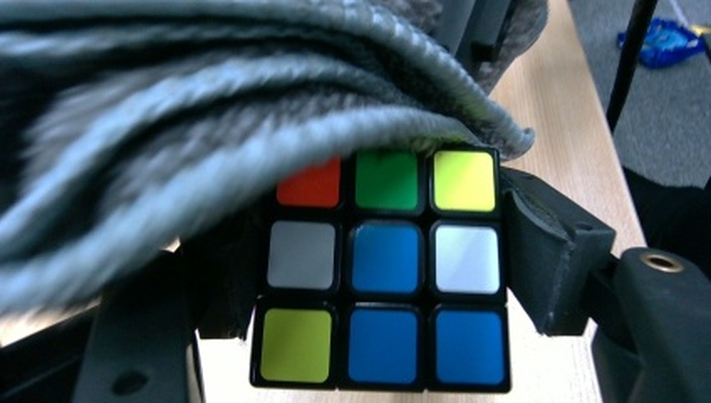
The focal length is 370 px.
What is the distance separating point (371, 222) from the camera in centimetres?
8.4

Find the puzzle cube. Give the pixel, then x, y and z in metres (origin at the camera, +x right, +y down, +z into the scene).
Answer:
[381, 271], at (0.006, 0.016, 0.082)

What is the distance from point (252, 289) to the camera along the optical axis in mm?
80

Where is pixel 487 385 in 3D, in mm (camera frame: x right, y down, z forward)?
(29, 40, 79)

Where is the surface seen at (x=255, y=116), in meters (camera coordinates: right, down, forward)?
(-0.017, -0.015, 0.063)

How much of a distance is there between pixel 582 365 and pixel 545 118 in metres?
0.149

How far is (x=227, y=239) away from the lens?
71 mm

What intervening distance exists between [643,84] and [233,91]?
1377 mm

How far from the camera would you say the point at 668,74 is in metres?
1.077

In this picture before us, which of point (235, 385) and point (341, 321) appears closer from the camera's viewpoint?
point (341, 321)

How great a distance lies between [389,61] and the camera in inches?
3.03

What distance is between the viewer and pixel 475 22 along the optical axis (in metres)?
0.082

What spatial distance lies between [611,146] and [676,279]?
187 millimetres

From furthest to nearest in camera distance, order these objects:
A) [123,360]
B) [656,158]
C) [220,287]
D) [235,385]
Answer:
1. [656,158]
2. [235,385]
3. [220,287]
4. [123,360]

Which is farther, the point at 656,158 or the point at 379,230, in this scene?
the point at 656,158

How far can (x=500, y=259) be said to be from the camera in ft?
0.274

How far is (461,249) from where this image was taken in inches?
3.29

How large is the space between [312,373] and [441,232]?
0.042 meters
